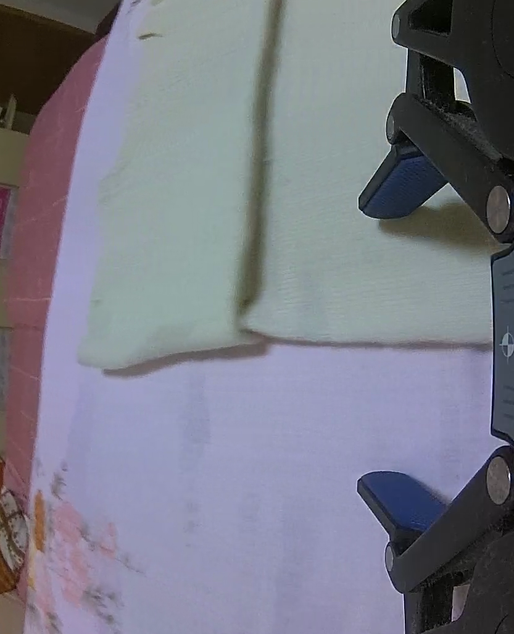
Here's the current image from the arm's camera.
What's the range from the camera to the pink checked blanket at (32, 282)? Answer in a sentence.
In camera coordinates, the pink checked blanket at (32, 282) has a depth of 53.0 inches.
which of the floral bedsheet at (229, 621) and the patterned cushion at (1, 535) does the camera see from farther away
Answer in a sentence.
Comparing how far the floral bedsheet at (229, 621) and the patterned cushion at (1, 535) are from the camera, the farther is the patterned cushion.
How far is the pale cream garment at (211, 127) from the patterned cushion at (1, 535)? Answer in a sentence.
The patterned cushion at (1, 535) lies at a distance from the pale cream garment at (211, 127) of about 65.9 inches.
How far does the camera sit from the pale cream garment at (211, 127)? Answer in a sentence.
The z-distance from the camera to the pale cream garment at (211, 127) is 9.4 inches.
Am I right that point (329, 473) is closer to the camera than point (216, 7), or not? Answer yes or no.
Yes
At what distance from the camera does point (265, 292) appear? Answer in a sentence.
From where the picture was taken, point (265, 292) is about 7.3 inches away.
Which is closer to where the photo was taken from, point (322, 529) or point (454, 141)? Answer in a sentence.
Between point (454, 141) and point (322, 529), the nearer to the camera turns out to be point (454, 141).
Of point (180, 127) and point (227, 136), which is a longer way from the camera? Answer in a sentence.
Between point (180, 127) and point (227, 136), the one lying at greater depth is point (180, 127).
